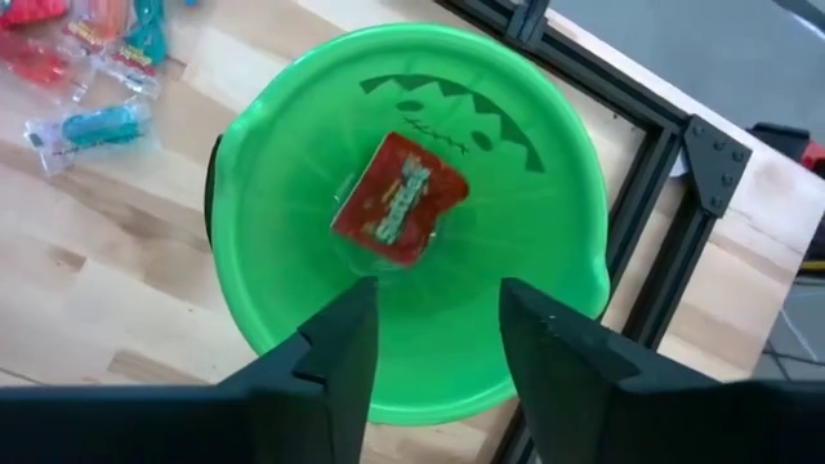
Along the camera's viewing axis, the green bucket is 8 inches out.
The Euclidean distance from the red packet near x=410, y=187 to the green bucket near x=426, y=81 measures 4 inches.
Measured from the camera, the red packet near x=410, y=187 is 11 inches away.
